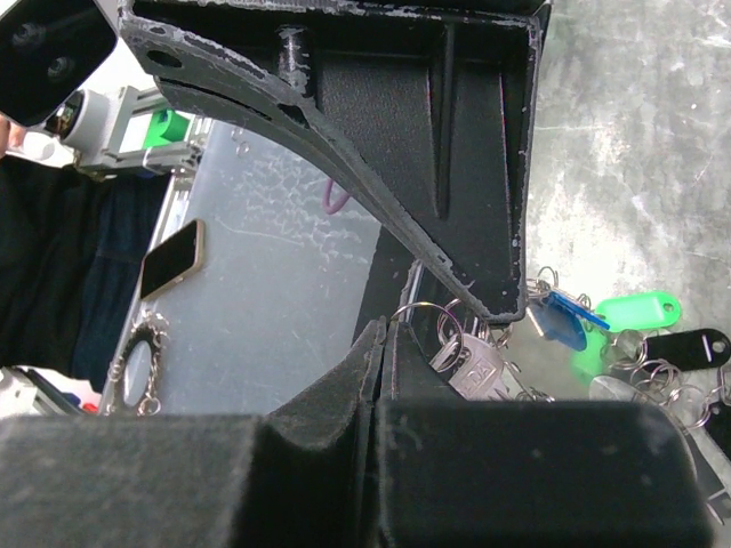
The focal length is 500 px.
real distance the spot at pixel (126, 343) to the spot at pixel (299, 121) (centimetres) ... 69.1
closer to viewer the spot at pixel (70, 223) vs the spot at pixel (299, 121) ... spot at pixel (299, 121)
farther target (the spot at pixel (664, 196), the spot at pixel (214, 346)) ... spot at pixel (214, 346)
